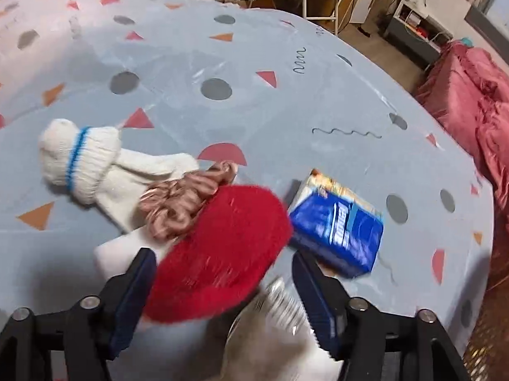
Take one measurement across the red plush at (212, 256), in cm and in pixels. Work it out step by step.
Real size ≈ 4.3 cm
Edges: (185, 235), (254, 289)
Apparent size = sqrt((254 - 185)^2 + (289 - 235)^2) = 88 px
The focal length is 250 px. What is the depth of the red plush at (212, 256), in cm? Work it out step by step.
Depth = focal length * real size / apparent size = 250 * 4.3 / 88 = 12.2 cm
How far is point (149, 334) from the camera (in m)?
0.14
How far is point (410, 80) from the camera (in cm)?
137.0
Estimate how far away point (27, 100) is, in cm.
20.4
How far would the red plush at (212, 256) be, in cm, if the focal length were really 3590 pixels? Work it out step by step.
Depth = focal length * real size / apparent size = 3590 * 4.3 / 88 = 175.4 cm
